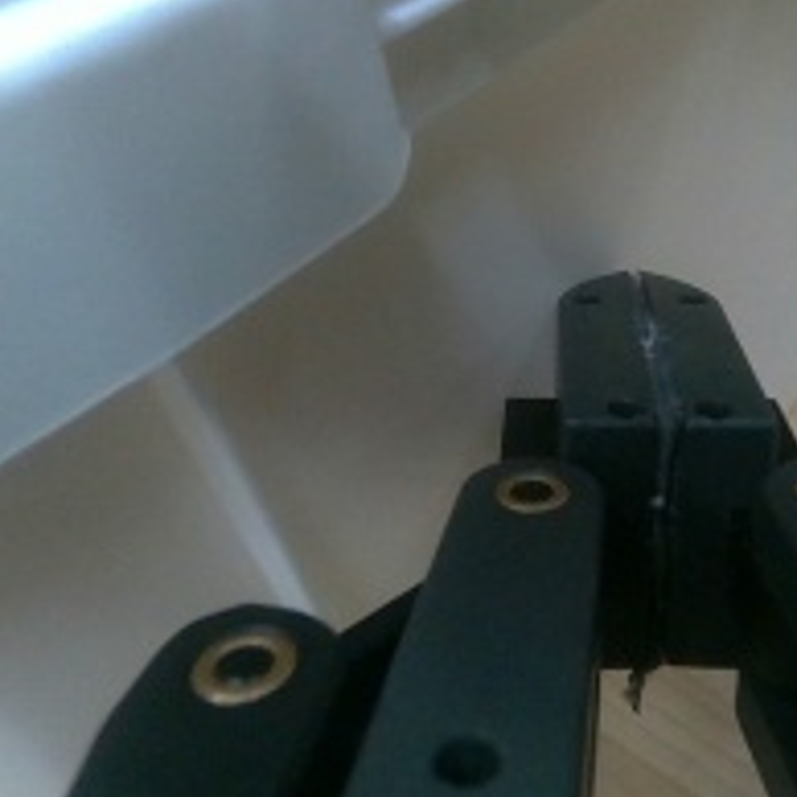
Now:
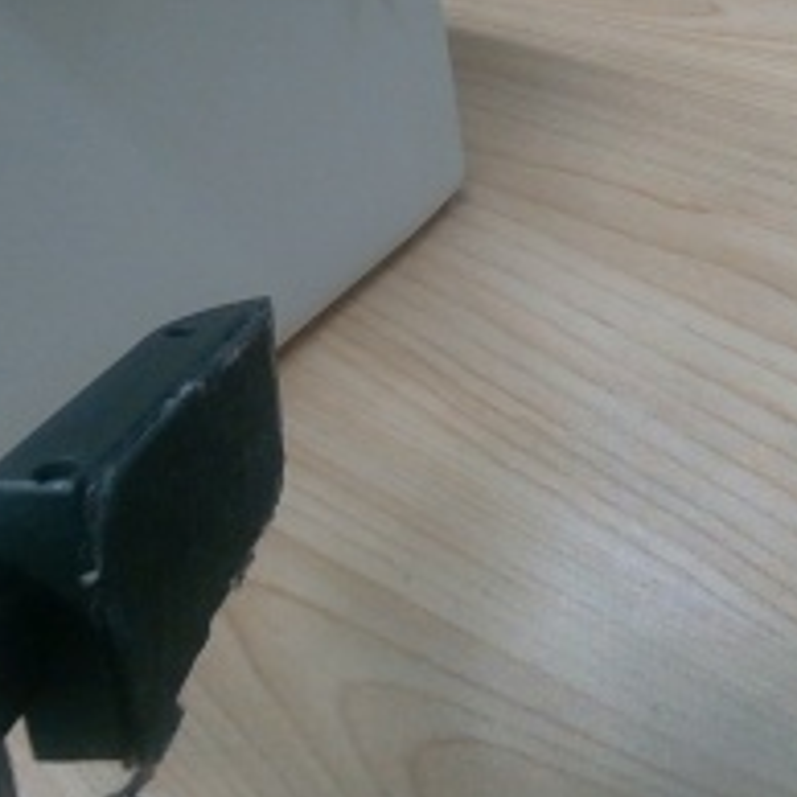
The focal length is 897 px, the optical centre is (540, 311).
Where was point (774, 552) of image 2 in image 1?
out of view
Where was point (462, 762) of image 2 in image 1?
out of view
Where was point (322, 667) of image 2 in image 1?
out of view
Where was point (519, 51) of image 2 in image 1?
out of view
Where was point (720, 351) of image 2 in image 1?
out of view
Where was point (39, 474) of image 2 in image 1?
on the gripper
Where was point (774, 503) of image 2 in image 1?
out of view
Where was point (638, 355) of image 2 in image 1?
out of view
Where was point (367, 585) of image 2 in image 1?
out of view
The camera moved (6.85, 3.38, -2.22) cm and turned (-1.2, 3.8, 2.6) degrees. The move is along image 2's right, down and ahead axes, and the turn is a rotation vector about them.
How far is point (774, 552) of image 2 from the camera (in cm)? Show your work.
Same point in image 1: out of view, so can't triangulate
Depth: about 14.5 cm
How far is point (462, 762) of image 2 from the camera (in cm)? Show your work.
Same point in image 1: out of view, so can't triangulate
Depth: about 12.6 cm
